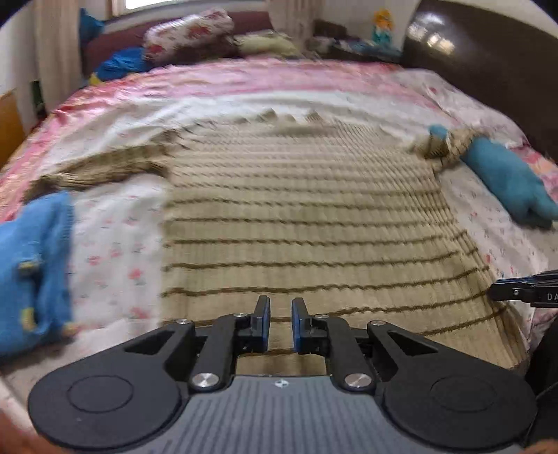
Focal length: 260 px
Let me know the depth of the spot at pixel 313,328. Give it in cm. It's 10.4 cm away.
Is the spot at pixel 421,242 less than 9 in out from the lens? No.
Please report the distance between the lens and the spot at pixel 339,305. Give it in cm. I'd estimate 21.8 cm.
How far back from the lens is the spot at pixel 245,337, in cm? Its depth is about 9.7 cm.
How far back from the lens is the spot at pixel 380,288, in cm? 23.3 cm or so.
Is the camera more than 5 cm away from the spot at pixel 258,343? Yes.
